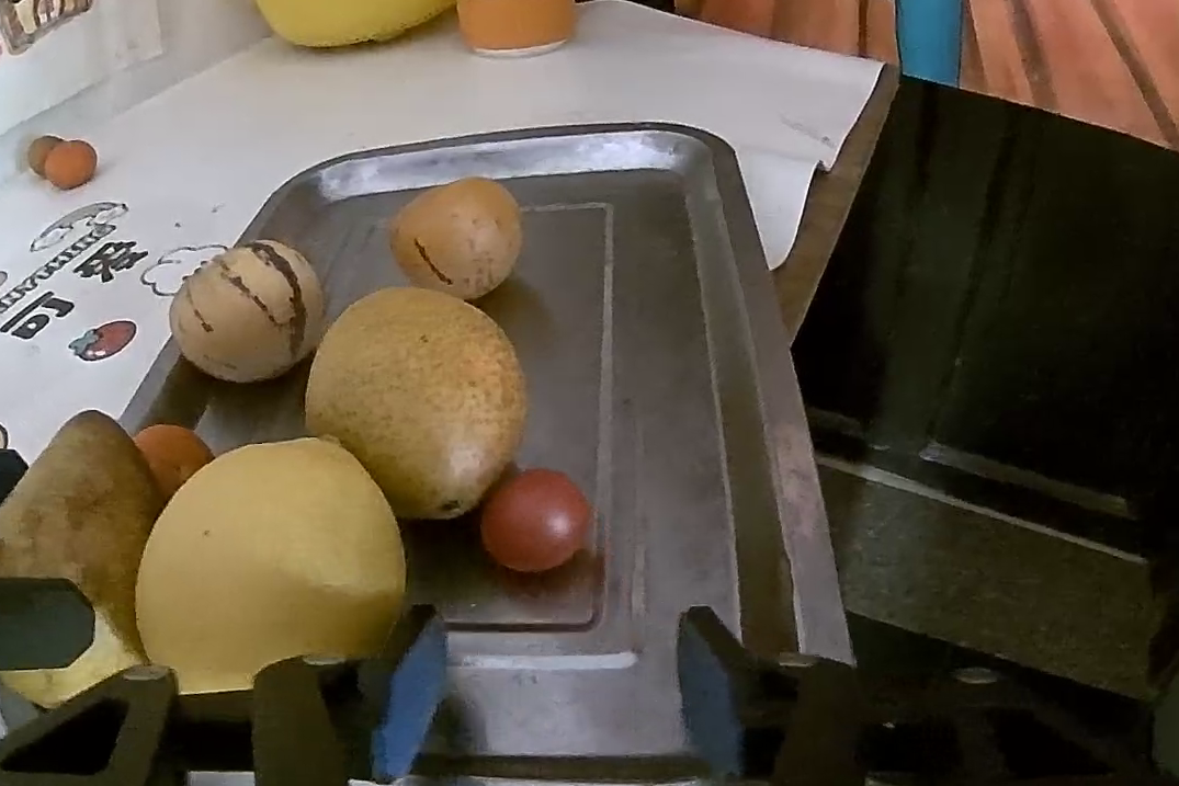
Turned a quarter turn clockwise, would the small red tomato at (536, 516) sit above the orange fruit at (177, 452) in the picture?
no

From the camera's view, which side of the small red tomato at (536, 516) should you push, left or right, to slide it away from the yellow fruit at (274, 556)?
left

